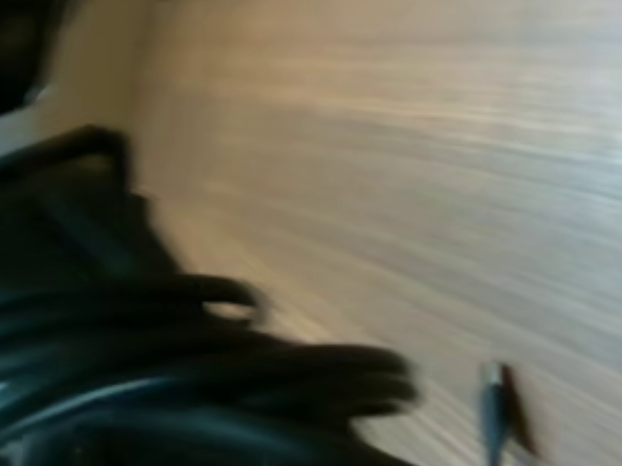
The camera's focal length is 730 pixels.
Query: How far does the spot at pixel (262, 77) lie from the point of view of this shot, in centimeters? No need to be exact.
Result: Approximately 61 cm
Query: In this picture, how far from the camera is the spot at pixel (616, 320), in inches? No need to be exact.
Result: Approximately 12 in
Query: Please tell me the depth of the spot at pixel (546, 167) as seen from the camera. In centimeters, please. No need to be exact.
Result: Approximately 35 cm
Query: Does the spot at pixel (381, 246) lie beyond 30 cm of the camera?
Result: Yep
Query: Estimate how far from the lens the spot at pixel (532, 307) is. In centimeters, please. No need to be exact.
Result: Approximately 34 cm
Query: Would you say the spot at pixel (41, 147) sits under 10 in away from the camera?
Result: Yep
